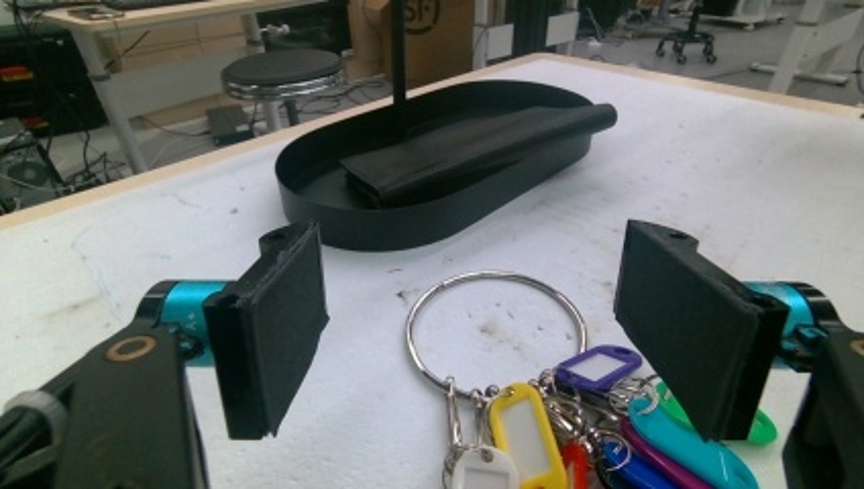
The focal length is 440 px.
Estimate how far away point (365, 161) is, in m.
0.324
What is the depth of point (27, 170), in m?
1.250
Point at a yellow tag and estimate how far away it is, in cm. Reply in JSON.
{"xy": [522, 435], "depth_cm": 15.8}
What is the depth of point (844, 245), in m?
0.270
